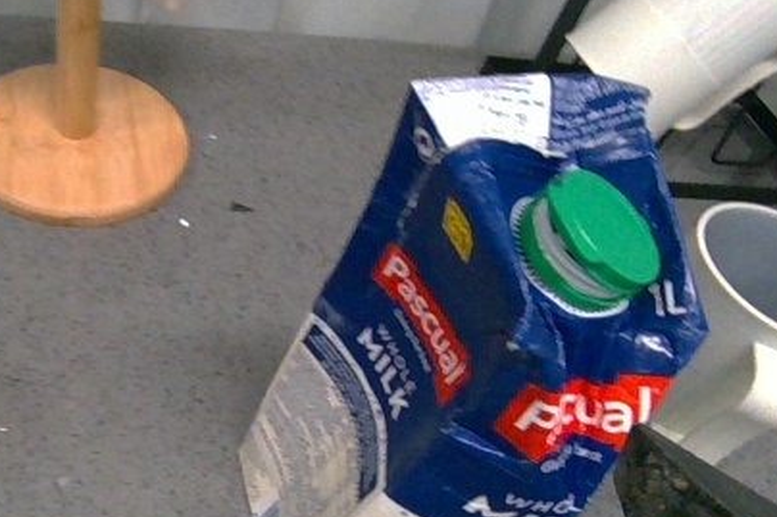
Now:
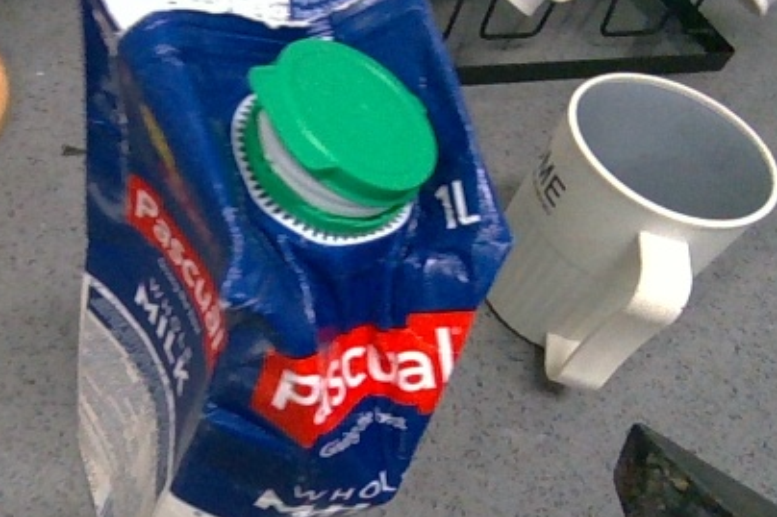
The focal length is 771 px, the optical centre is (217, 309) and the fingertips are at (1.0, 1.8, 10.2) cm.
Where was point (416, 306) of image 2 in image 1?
[626, 369]
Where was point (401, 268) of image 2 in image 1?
[617, 339]
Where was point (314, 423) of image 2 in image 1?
[546, 443]
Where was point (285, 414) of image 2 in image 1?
[525, 434]
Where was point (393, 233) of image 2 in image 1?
[618, 313]
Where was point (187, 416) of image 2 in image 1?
[414, 433]
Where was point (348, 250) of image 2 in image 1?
[586, 321]
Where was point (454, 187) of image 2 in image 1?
[665, 285]
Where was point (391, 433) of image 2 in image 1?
[586, 464]
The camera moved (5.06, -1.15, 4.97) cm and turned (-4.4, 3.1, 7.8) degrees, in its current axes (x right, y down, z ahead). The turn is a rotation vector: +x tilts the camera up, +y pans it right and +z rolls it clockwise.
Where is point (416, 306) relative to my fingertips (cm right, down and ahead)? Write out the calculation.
In image 1: (626, 369)
Lens distortion: small
Corrected for the turn = (626, 369) rotated by (4.4, -3.1, -7.8) degrees = (574, 257)
Parallax in x = 574 - 416 = 158 px
Pixels from centre = 574 - 217 = 357 px
Depth = (focal length * move right - pixels from centre * move ahead) / parallax = (771 * 5.06 - 357 * 4.97) / 158 = (3901.26 - 1774.29) / 158 = 2126.97 / 158 = 13.5 cm
Right of the camera = (x - centre x) * depth / focal length = (416 - 217) * 13.5 / 771 = 3.5 cm
Down from the camera = (y - centre y) * depth / focal length = (306 - 309) * 13.5 / 771 = -0.1 cm
From the fingertips = (right, down, depth) - fingertips = (3.5, -0.1, 13.5) - (1.0, 1.8, 10.2) = (2.5, -1.9, 3.3) cm
Between the fingers? no
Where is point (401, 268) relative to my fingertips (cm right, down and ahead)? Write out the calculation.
In image 1: (617, 339)
Lens distortion: small
Corrected for the turn = (617, 339) rotated by (4.4, -3.1, -7.8) degrees = (563, 229)
Parallax in x = 563 - 401 = 162 px
Pixels from centre = 563 - 217 = 346 px
Depth = (focal length * move right - pixels from centre * move ahead) / parallax = (771 * 5.06 - 346 * 4.97) / 162 = (3901.26 - 1719.62) / 162 = 2181.64 / 162 = 13.5 cm
Right of the camera = (x - centre x) * depth / focal length = (401 - 217) * 13.5 / 771 = 3.2 cm
Down from the camera = (y - centre y) * depth / focal length = (268 - 309) * 13.5 / 771 = -0.7 cm
From the fingertips = (right, down, depth) - fingertips = (3.2, -0.7, 13.5) - (1.0, 1.8, 10.2) = (2.2, -2.5, 3.3) cm
Between the fingers? no
